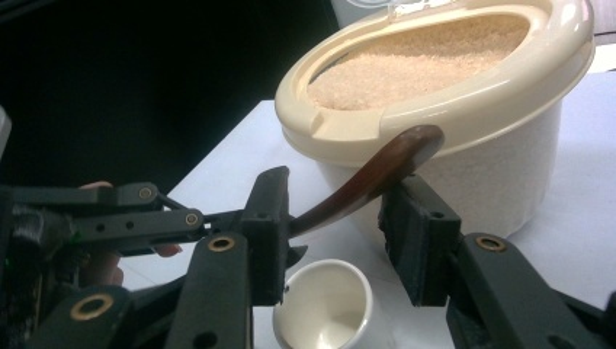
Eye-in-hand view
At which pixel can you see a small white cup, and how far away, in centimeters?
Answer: (324, 309), 22.8 cm
